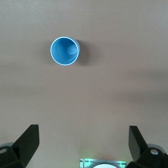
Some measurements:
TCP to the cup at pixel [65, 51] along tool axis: 14.6 in
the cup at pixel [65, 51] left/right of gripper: left
